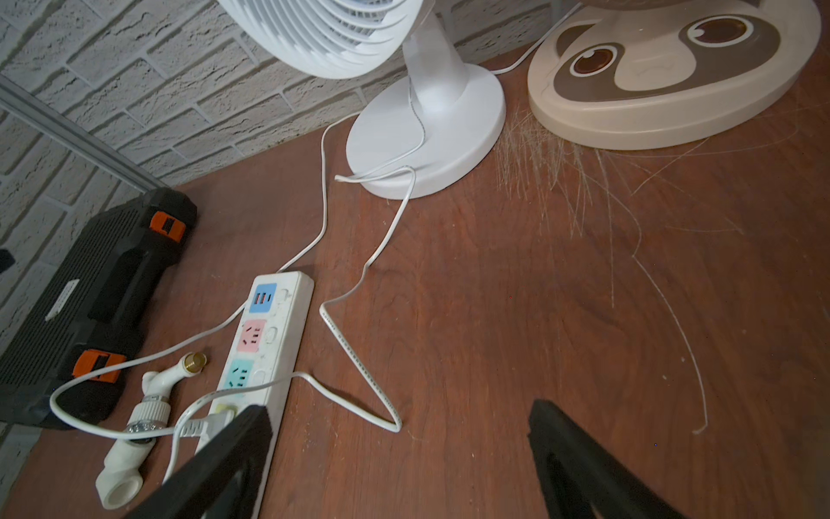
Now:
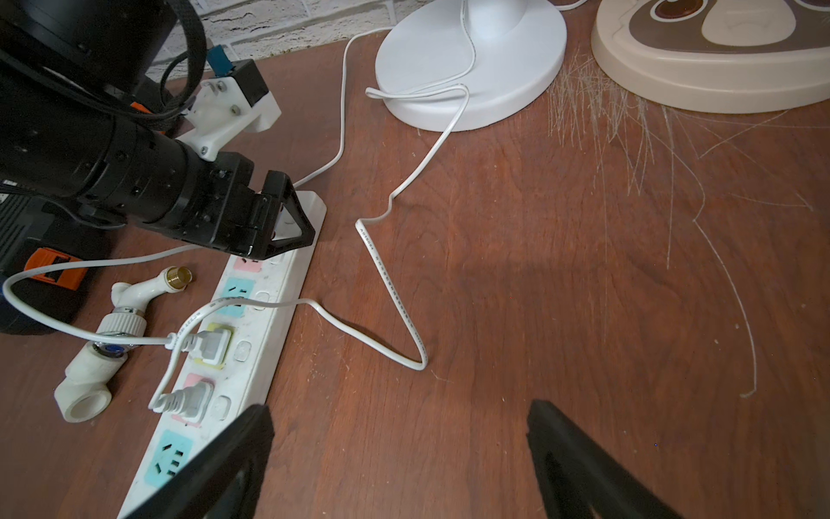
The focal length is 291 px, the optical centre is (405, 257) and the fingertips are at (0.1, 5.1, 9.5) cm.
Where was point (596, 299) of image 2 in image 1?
[550, 345]
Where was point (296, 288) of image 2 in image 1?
[290, 363]
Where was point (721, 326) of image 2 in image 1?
[668, 361]
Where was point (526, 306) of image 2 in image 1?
[488, 359]
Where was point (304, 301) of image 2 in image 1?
[297, 374]
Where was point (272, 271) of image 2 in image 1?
[267, 350]
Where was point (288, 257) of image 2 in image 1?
[280, 335]
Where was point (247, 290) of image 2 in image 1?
[247, 370]
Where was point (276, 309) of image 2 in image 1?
[271, 385]
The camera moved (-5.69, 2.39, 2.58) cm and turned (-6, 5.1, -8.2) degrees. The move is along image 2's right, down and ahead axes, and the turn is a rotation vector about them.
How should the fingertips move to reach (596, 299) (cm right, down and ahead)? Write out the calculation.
In image 1: (550, 345)
Lens distortion: small
Without the rotation = (550, 345) rotated by (6, -5.1, 8.2) degrees = (505, 327)
Disparity in x = 505 - 596 = -91 px
Pixels from centre = 505 - 405 = 100 px
Depth = (focal length * move right - pixels from centre * move ahead) / disparity = (291 * (-5.69) - 100 * 2.58) / (-91) = (-1655.79 - 258) / (-91) = -1913.79 / (-91) = 21.0 cm
Right of the camera: about 13.8 cm
Down from the camera: about 2.9 cm
Offset = (right, down, depth) - fingertips = (13.8, 2.9, 21.0) - (0.1, 5.1, 9.5) = (13.7, -2.2, 11.5) cm
Between the fingers? no
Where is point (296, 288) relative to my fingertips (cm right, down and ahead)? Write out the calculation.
In image 1: (290, 363)
Lens distortion: small
Without the rotation = (290, 363) rotated by (6, -5.1, 8.2) degrees = (251, 314)
Disparity in x = 251 - 296 = -45 px
Pixels from centre = 251 - 405 = -154 px
Depth = (focal length * move right - pixels from centre * move ahead) / disparity = (291 * (-5.69) - (-154) * 2.58) / (-45) = (-1655.79 - (-397.32)) / (-45) = -1258.47 / (-45) = 28.0 cm
Right of the camera: about -10.4 cm
Down from the camera: about 2.8 cm
Offset = (right, down, depth) - fingertips = (-10.4, 2.8, 28.0) - (0.1, 5.1, 9.5) = (-10.5, -2.3, 18.5) cm
Between the fingers? no
